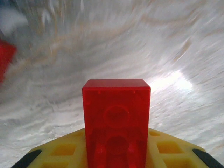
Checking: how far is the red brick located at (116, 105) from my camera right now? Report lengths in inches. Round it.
Around 2 inches.
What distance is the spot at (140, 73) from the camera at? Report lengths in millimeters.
Estimated at 129 millimeters.
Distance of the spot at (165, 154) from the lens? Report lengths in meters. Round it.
Close to 0.06 meters.
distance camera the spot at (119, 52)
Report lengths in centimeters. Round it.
Looks like 12 centimeters.
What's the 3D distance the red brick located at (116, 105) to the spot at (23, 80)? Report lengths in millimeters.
Straight line: 98 millimeters.
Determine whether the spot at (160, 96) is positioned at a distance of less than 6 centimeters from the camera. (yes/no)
no
